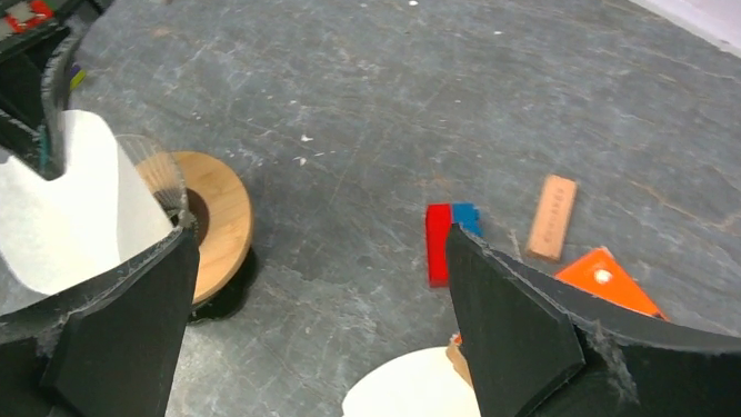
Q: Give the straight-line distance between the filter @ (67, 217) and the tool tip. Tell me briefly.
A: Something like 194 millimetres.
